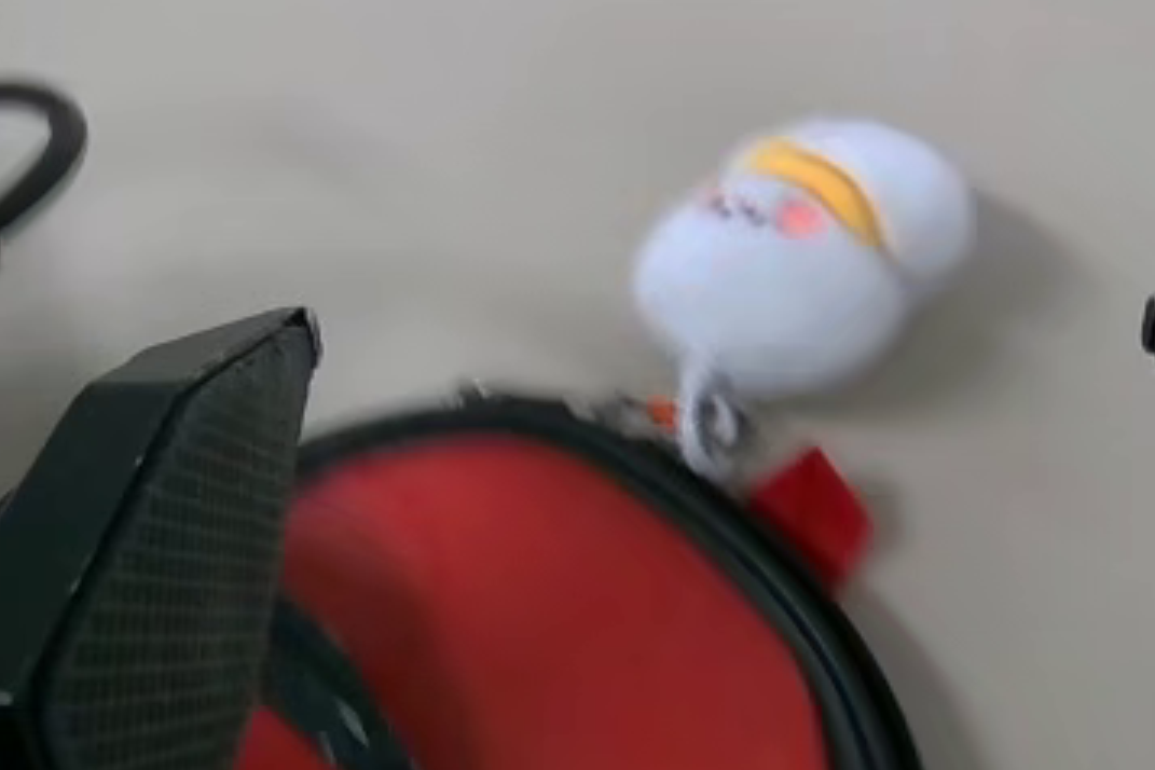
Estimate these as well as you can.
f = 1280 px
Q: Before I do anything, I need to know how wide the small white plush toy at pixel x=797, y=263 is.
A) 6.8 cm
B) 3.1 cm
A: A)
